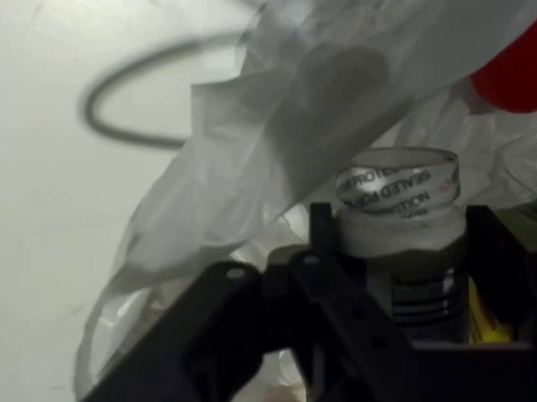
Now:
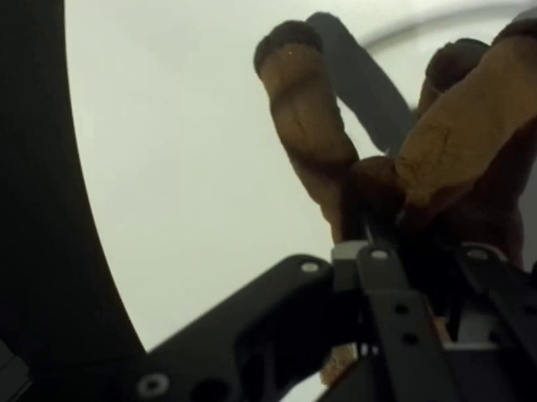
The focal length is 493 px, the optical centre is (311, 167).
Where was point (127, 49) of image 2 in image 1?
out of view
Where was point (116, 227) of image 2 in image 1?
out of view
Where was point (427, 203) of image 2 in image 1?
moved
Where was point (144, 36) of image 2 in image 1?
out of view
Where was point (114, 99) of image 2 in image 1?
out of view
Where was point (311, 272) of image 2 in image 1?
on the gripper
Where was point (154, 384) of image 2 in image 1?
on the gripper
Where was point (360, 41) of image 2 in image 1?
out of view
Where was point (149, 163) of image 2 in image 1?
out of view
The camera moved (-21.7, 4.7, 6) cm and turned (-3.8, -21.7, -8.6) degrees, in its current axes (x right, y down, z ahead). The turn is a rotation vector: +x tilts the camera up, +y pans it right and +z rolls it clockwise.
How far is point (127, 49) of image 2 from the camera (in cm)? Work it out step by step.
In image 1: out of view, so can't triangulate
Depth by eye ≈ 27.6 cm
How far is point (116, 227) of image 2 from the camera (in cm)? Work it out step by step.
In image 1: out of view, so can't triangulate
Depth by eye ≈ 34.5 cm
